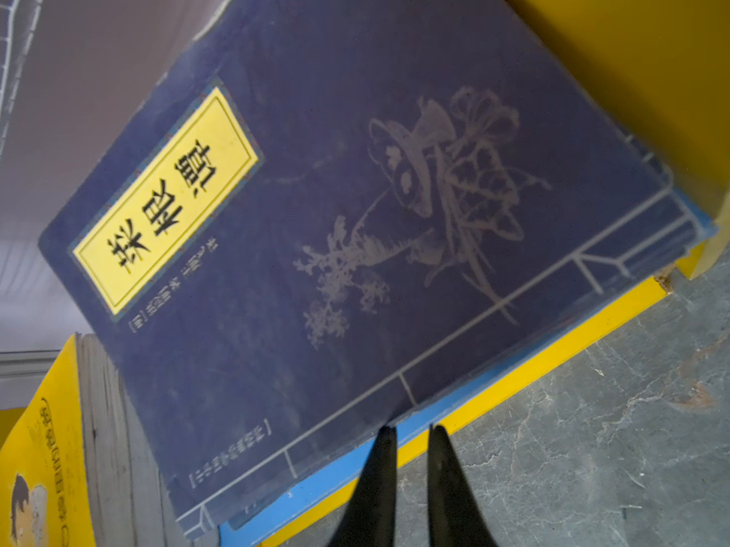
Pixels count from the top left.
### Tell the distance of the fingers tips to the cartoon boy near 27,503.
approx. 33.0 cm

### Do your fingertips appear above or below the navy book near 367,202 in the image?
below

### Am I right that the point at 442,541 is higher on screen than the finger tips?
no

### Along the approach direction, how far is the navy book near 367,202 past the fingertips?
approx. 2.6 cm

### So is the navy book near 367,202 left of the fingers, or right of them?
left

